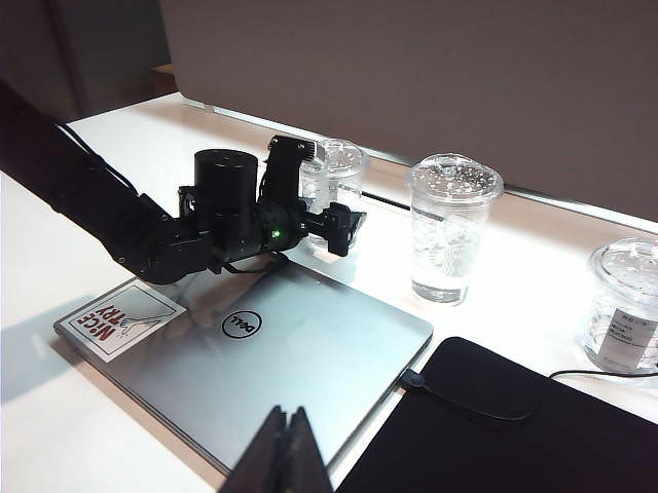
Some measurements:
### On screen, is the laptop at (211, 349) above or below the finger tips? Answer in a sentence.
The laptop at (211, 349) appears above the finger tips in the shot.

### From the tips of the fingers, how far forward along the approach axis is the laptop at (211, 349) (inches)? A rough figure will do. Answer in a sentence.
Looking down the gripper's axis, the fingertips are behind the laptop at (211, 349) by 10 inches.

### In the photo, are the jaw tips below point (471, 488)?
No.

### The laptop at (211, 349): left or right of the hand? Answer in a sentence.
Horizontally, the laptop at (211, 349) is offset from the gripper to the left.

